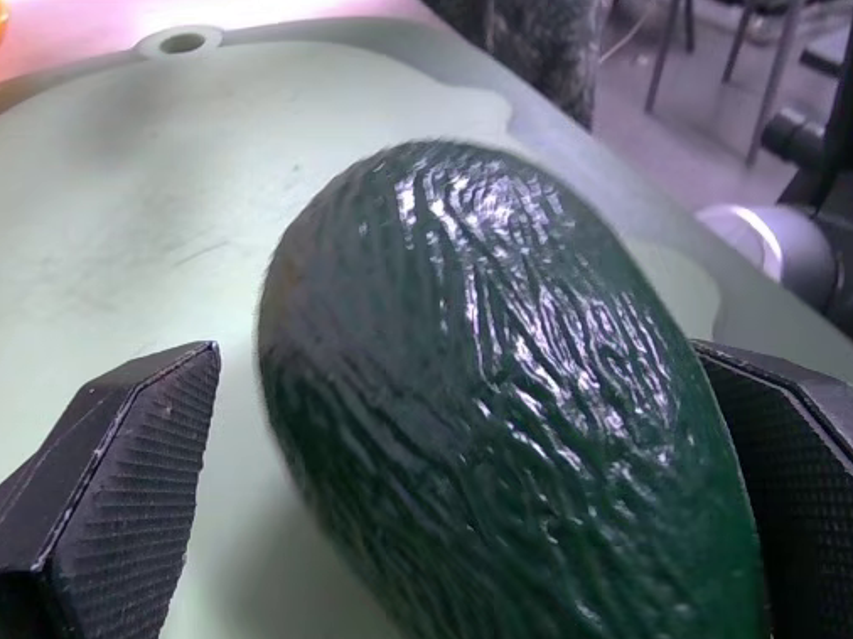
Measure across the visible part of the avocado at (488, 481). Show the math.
True span ≈ 4.6 cm
Opposite edges: (358, 570), (689, 346)
Span in pixels = √((689 − 358)² + (570 − 346)²) = 400 px
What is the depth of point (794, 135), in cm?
50.2
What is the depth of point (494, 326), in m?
0.071
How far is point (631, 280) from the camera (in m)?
0.081
